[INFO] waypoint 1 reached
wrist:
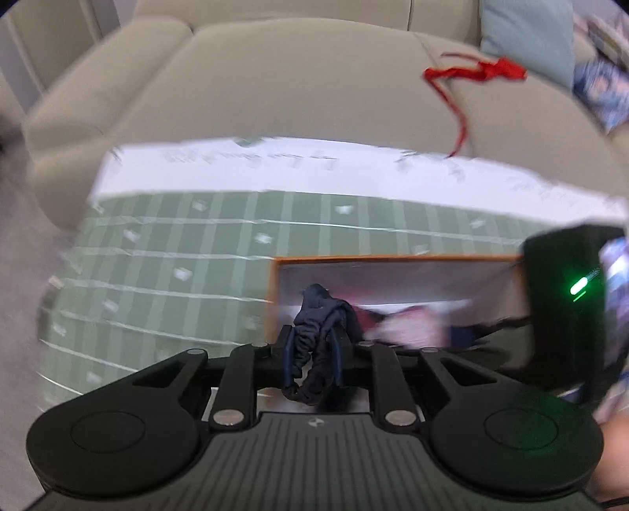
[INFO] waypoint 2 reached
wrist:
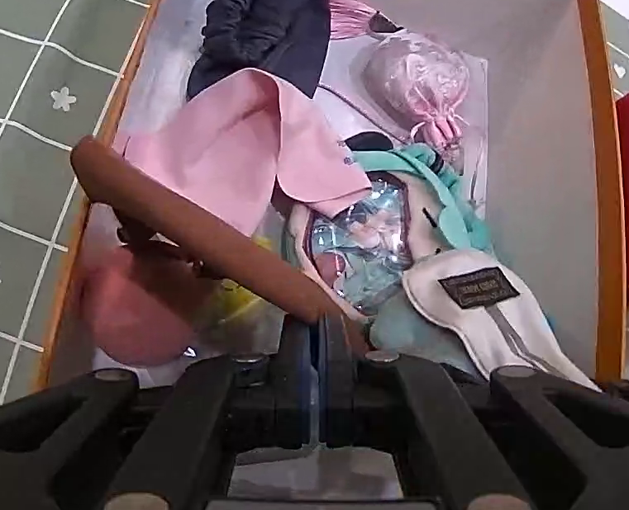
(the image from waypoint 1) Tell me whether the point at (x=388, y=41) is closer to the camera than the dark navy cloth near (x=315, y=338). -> no
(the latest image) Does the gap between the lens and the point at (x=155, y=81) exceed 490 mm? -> no
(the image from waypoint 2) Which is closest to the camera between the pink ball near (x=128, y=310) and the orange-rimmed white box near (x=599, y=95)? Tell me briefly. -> the pink ball
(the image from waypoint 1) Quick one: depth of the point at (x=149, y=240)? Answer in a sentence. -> It's roughly 332 mm from the lens.
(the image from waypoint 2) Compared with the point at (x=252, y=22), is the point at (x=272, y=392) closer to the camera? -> yes
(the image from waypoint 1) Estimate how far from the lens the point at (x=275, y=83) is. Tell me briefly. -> Around 491 mm.
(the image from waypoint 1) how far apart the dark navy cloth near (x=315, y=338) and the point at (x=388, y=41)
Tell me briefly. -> About 798 mm apart.
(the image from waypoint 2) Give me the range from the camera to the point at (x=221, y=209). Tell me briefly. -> About 286 mm.
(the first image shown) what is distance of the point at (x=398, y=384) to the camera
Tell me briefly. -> Estimated at 74 mm.
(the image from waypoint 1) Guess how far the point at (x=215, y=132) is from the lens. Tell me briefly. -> About 434 mm.
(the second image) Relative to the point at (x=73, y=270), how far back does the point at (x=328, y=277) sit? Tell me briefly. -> 114 mm farther.
